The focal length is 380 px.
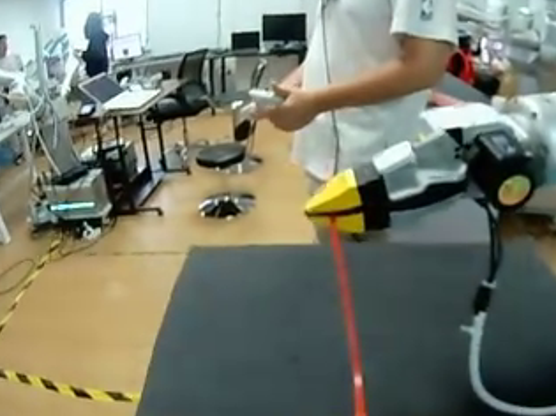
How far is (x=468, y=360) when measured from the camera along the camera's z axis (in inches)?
16.53

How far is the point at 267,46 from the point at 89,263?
3.204m

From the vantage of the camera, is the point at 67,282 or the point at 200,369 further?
the point at 67,282

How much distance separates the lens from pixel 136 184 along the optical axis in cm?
271.7

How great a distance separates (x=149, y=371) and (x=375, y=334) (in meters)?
0.317

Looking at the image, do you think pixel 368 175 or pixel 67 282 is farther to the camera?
pixel 67 282

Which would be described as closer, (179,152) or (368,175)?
(368,175)

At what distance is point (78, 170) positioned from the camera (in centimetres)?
233.2

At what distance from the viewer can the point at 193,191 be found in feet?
8.864

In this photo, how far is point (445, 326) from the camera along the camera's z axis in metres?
0.477

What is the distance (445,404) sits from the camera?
36.7 centimetres

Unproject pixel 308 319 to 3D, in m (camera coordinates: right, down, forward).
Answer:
(0.040, 0.159, 0.515)

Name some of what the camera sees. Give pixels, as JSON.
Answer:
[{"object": "red tape", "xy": [348, 309]}]

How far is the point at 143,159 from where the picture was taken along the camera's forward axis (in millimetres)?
3077

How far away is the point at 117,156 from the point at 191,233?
84.7cm

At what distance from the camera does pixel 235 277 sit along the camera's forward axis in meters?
0.608

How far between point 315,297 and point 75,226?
2.283 meters

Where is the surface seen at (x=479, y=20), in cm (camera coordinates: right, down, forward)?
(84.7, -90.7, 138.1)
